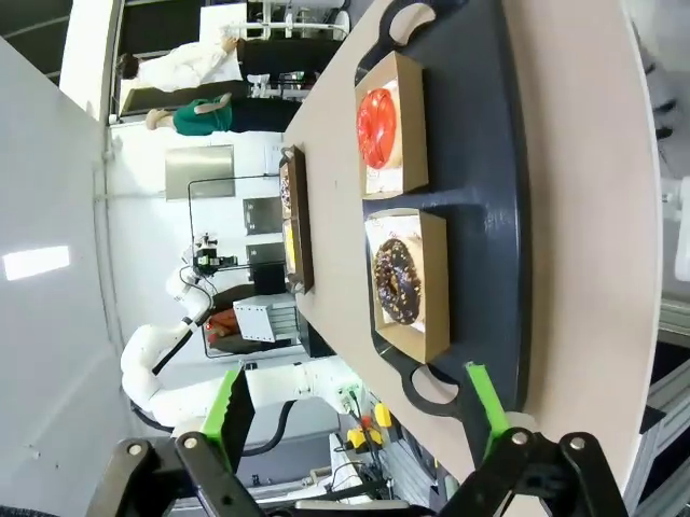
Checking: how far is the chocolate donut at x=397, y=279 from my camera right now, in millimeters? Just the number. 405
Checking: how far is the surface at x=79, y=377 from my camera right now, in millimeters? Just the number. 2850
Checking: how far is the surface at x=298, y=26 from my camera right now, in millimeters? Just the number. 2789
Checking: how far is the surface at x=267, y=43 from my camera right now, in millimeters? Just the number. 2169
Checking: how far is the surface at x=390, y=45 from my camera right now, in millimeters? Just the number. 394
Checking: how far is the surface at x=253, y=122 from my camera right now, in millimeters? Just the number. 2785
